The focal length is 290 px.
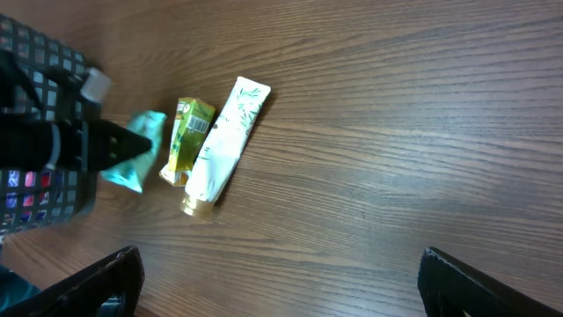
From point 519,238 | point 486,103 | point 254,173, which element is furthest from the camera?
point 254,173

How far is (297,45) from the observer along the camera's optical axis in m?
0.406

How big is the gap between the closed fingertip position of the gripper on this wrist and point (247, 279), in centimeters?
35.3

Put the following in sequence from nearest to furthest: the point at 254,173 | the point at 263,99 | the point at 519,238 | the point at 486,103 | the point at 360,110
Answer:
the point at 519,238 → the point at 486,103 → the point at 360,110 → the point at 263,99 → the point at 254,173

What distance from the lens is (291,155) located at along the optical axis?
0.397 metres

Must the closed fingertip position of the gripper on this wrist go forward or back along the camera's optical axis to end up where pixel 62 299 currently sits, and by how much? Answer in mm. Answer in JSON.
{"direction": "back", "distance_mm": 34}

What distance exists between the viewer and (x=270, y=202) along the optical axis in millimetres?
407

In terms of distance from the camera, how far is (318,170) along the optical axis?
0.378 meters

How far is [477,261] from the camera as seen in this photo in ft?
0.955

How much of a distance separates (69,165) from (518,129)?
0.504 metres

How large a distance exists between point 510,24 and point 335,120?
0.673ft

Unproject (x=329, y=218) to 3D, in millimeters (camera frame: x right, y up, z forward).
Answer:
(65, -79, 366)

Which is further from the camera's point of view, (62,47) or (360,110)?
(62,47)

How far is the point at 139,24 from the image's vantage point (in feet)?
1.887

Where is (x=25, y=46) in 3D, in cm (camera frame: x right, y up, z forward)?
(-43.5, 19.1, 48.7)

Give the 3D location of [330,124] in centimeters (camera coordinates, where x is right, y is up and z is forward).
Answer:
(6.8, 4.3, 37.5)

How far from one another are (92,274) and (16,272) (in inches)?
37.65

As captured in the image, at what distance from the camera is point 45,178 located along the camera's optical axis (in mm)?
517

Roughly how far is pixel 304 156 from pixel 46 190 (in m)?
0.489

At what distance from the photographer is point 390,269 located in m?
0.328

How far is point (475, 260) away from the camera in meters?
0.292

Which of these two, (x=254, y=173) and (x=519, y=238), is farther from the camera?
(x=254, y=173)

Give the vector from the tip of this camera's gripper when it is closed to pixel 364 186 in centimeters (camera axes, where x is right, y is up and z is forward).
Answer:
(10.5, -0.1, 25.4)

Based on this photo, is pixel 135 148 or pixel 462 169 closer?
pixel 462 169

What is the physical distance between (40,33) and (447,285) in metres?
0.714

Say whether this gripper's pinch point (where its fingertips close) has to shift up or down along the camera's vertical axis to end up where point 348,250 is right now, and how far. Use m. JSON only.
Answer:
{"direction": "down", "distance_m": 0.080}
